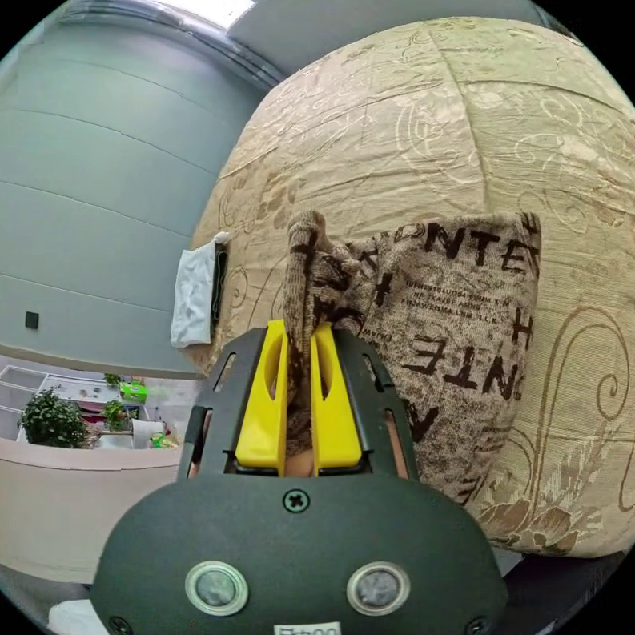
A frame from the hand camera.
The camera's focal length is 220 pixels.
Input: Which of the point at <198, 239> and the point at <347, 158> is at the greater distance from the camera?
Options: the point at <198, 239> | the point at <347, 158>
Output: the point at <198, 239>
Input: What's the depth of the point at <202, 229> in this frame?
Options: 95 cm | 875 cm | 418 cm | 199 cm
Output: 95 cm
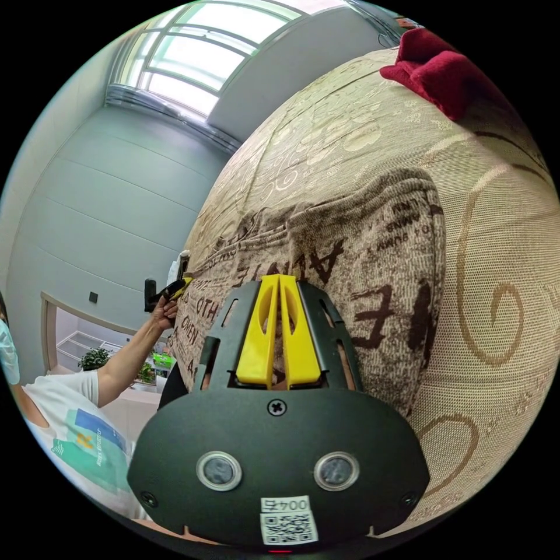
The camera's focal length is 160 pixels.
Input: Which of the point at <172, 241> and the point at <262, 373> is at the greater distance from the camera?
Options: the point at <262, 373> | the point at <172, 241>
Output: the point at <172, 241>
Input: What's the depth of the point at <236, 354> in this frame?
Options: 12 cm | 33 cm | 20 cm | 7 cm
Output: 7 cm
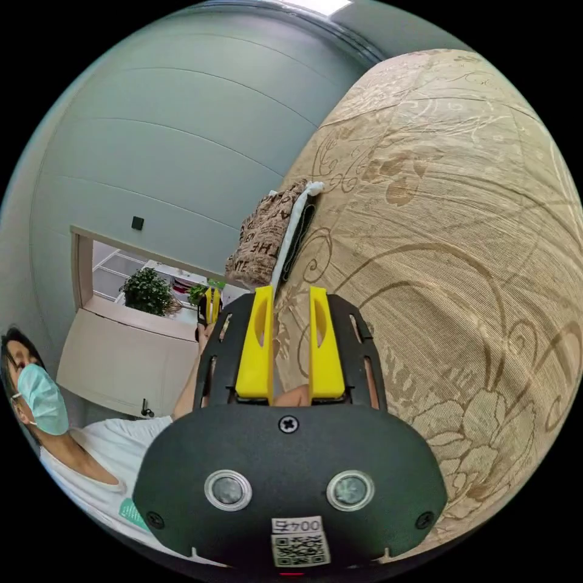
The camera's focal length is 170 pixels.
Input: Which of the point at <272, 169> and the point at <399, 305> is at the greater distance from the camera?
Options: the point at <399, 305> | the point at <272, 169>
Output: the point at <272, 169>
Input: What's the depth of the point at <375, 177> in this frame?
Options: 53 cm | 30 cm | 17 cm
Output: 30 cm
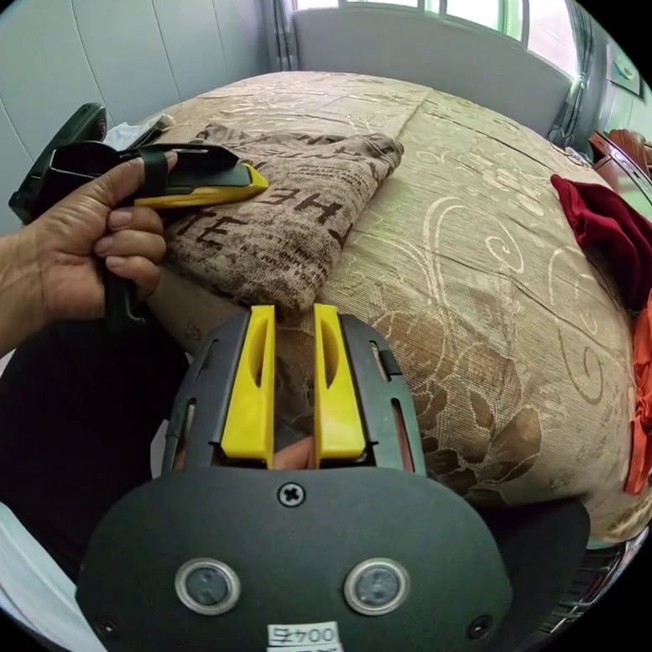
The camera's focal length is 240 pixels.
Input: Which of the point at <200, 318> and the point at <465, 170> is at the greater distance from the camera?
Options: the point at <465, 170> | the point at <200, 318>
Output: the point at <465, 170>
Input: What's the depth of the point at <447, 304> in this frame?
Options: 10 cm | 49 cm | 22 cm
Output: 22 cm
